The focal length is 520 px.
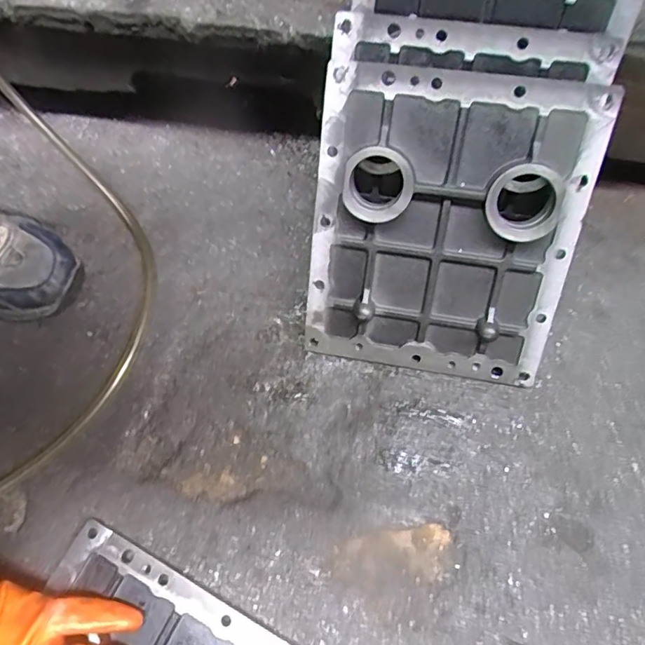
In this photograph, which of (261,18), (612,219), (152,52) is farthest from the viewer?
(612,219)

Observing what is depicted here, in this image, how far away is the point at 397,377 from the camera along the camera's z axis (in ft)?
1.667

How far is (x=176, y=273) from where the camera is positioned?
56.7 centimetres

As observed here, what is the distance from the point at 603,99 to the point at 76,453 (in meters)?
0.538

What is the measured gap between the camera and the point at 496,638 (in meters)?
0.421

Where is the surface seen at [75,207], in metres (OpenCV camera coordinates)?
(-0.284, -0.132, 0.603)

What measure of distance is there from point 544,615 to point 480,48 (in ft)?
1.510

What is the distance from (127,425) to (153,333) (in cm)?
9.6

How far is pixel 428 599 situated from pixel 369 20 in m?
0.483

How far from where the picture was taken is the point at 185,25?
47.8 centimetres

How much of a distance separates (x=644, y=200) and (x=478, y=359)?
28.1 cm

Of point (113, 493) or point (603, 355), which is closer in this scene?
point (113, 493)

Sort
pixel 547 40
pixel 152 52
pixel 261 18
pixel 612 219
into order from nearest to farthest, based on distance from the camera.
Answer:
pixel 547 40
pixel 261 18
pixel 152 52
pixel 612 219

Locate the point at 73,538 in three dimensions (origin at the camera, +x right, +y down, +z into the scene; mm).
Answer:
(-220, 191, 463)

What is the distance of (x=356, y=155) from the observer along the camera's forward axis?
44.7cm

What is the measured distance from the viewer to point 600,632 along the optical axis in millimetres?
418

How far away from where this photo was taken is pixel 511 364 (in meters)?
0.490

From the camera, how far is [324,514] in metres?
0.471

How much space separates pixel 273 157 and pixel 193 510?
398 millimetres

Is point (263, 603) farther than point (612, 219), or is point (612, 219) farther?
point (612, 219)

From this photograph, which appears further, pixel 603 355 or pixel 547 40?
pixel 603 355

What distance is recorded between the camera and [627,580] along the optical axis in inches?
17.02

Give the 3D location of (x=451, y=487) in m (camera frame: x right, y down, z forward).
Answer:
(0.115, 0.148, 0.471)
